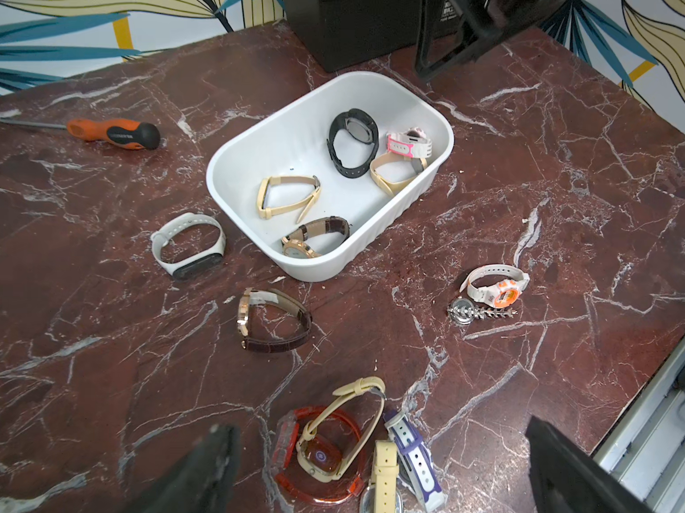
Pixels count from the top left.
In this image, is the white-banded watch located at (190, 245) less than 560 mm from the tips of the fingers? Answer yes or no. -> Yes
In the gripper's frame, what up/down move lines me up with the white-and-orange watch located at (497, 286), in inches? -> Down by 2.6 in
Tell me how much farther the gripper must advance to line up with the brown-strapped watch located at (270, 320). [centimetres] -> 17.7 cm
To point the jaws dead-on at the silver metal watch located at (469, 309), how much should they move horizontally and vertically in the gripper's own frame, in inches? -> Right by 3.5 in; down by 3.4 in
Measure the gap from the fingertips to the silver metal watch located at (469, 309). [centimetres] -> 22.8 cm
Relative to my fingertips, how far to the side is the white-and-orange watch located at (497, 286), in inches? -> Right by 4.6 in
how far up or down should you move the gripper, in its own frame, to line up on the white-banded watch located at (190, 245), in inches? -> Down by 1.5 in
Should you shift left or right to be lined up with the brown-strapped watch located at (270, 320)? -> Left
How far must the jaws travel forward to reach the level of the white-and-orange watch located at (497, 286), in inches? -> 7.7 in
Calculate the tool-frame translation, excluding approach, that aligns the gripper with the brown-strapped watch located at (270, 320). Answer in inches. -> Left by 4.3 in; down by 3.5 in
